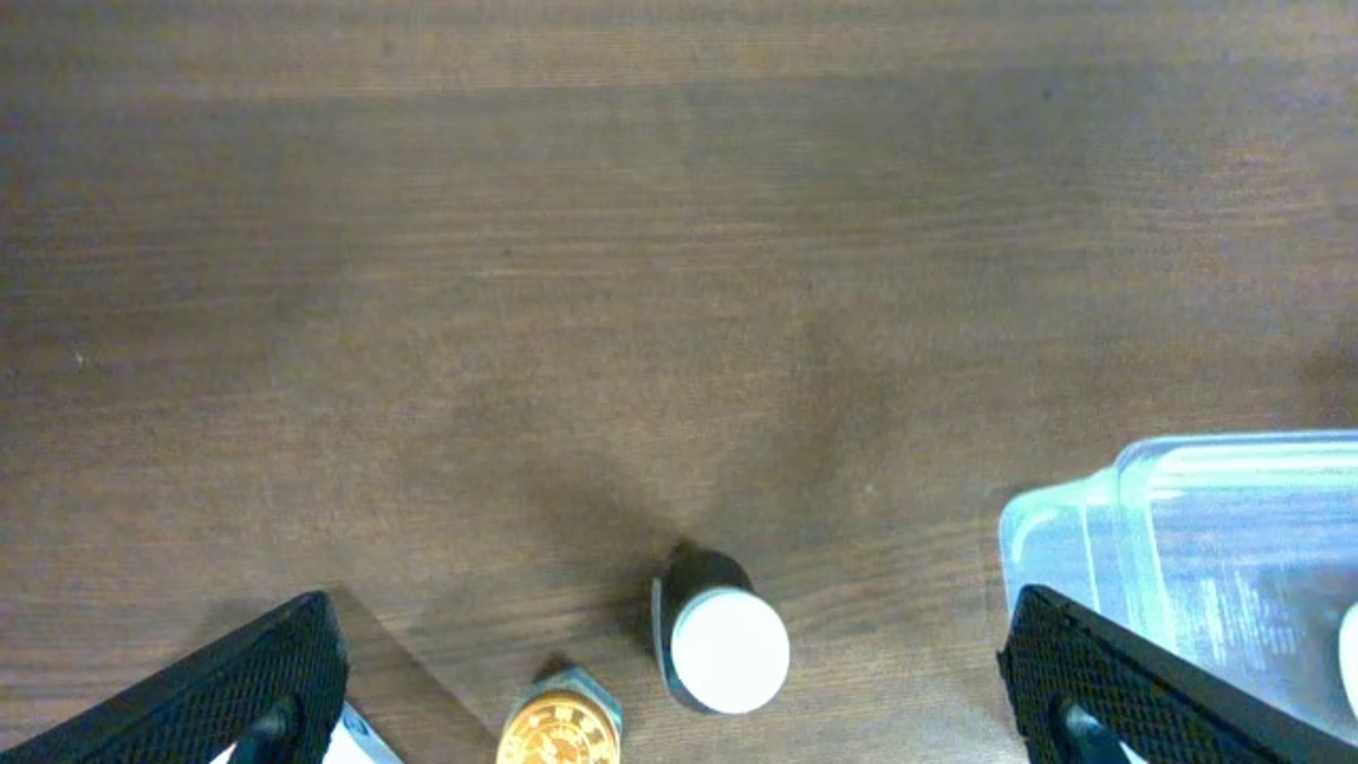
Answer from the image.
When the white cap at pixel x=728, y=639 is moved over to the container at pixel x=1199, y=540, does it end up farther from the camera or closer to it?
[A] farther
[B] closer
A
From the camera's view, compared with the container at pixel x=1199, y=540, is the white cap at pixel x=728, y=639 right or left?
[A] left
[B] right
A
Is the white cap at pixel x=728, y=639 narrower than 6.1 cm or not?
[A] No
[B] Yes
B
